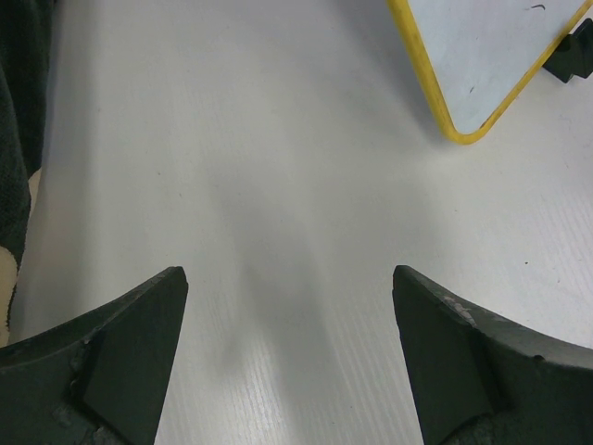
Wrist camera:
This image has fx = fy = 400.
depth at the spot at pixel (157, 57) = 0.259 m.
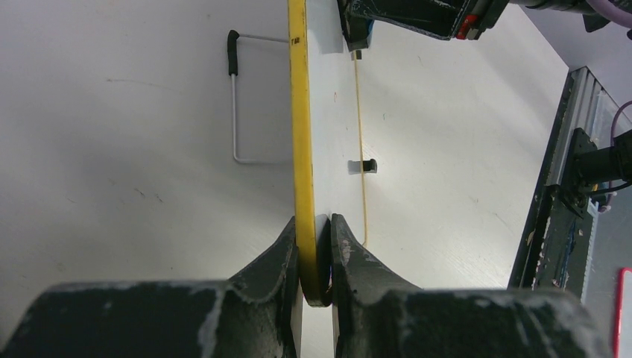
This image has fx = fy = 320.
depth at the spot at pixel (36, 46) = 0.283 m.
